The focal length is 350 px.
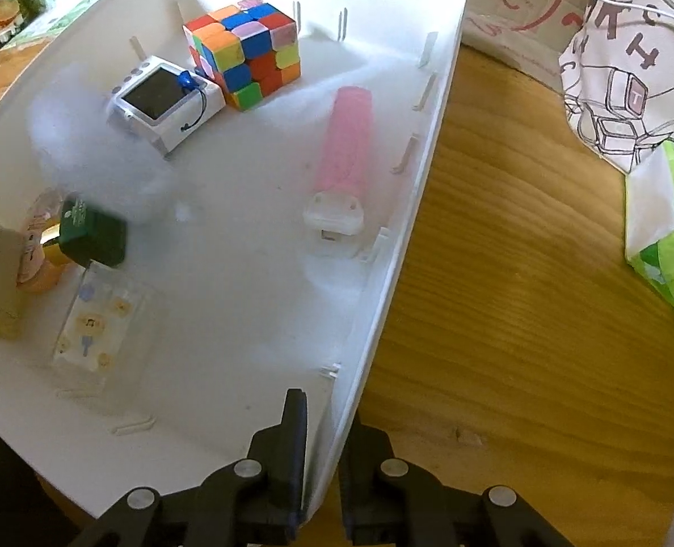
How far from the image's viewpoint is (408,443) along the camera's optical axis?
14.2 centimetres

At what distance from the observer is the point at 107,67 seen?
168 millimetres

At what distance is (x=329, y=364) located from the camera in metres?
0.137

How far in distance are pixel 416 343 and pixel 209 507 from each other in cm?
12.0

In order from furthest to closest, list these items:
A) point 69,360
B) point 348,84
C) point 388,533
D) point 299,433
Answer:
1. point 348,84
2. point 69,360
3. point 299,433
4. point 388,533

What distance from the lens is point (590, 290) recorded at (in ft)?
0.555

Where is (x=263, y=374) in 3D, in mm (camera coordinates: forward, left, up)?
(134, 30, -41)

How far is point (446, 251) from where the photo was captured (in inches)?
6.77

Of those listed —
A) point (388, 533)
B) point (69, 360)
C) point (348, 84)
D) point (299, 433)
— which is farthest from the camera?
point (348, 84)

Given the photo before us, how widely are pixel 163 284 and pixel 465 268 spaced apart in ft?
0.479

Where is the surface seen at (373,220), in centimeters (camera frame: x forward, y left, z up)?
(16.1, -1.7, 2.5)

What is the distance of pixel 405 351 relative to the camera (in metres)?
0.155

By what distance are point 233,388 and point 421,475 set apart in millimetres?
89

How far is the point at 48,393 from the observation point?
118 millimetres

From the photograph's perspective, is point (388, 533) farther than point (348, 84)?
No

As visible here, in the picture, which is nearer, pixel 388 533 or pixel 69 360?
pixel 388 533

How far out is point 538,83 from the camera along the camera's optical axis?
225 mm

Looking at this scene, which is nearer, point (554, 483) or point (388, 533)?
point (388, 533)

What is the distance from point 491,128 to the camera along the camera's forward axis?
201 mm

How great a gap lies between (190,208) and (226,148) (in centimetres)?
3.8

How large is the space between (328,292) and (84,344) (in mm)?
116

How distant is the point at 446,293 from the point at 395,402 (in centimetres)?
5.8

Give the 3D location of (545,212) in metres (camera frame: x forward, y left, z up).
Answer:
(0.183, -0.127, 0.040)
